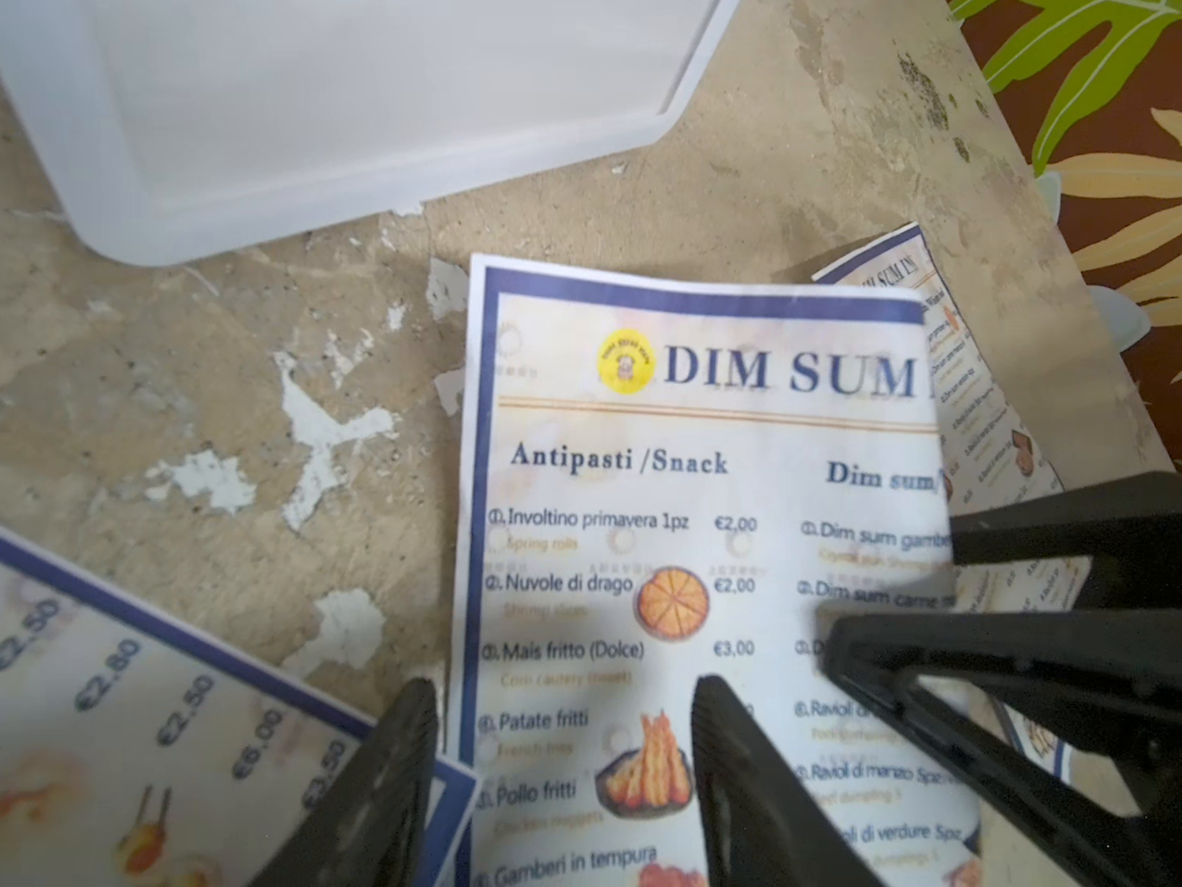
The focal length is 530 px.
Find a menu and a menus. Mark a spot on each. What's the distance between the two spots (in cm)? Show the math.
Menu: pixel (704, 490), depth ≈ 11.7 cm
Menus: pixel (998, 471), depth ≈ 25.0 cm
Gap in the image plane ≈ 17.2 cm
Depth gap = 25.0 - 11.7 = 13.3 cm
Distance = sqrt(gap in the image plane^2 + depth gap^2) = sqrt(17.2^2 + 13.3^2) = 21.7 cm
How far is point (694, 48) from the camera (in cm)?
15.8
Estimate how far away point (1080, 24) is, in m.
0.45
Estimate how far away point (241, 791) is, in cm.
8.4
